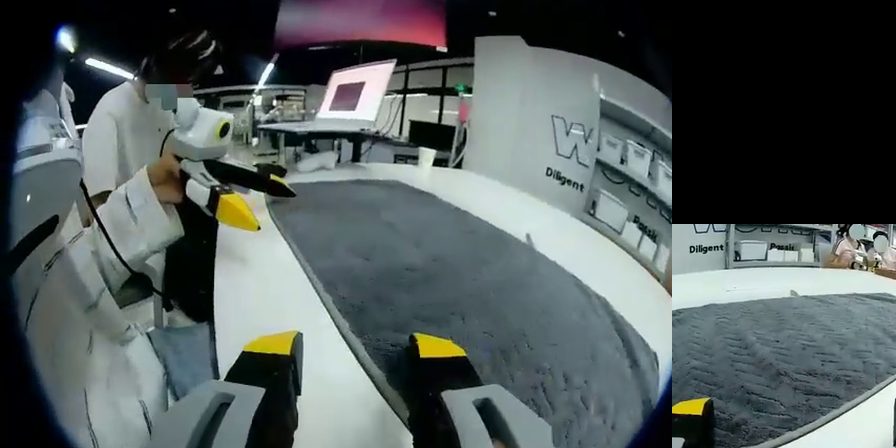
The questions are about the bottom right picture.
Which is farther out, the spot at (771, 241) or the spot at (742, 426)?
The spot at (771, 241)
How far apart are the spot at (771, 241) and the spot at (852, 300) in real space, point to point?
Around 2.637 m
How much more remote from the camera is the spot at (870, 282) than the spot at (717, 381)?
Around 0.641 m
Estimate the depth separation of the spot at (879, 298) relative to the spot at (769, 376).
Around 0.320 m
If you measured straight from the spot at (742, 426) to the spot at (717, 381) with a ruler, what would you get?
Around 0.061 m
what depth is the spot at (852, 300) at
Around 0.456 m
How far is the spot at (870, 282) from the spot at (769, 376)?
Around 0.834 m
